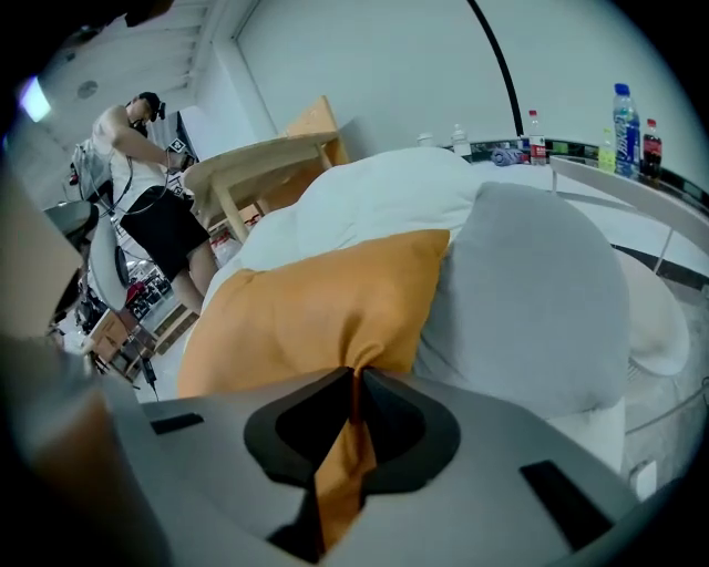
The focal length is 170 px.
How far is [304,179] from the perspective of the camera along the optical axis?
1076 mm

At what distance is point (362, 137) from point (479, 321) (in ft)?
4.129

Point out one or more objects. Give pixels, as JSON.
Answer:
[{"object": "grey cushion", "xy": [533, 298]}]

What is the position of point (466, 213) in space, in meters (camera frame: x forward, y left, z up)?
(0.194, -0.151, 0.099)

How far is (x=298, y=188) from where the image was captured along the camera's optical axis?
3.814ft

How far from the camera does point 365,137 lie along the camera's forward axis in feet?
2.881

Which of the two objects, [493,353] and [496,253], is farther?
[496,253]

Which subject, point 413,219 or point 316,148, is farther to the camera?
point 316,148

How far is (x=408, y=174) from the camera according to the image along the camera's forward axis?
24.9 cm

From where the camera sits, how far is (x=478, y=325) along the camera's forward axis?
121 mm

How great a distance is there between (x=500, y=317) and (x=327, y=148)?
3.668 feet

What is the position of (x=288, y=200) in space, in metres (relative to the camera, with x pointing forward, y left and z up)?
(1.321, 0.594, 0.743)

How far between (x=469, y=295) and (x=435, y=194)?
0.163 metres

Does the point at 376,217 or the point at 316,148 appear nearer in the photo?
the point at 376,217

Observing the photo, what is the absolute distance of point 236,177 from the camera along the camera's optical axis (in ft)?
1.651

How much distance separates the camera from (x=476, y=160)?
68.0cm

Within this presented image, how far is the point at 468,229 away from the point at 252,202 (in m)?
1.835

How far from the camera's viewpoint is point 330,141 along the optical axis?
0.776 meters
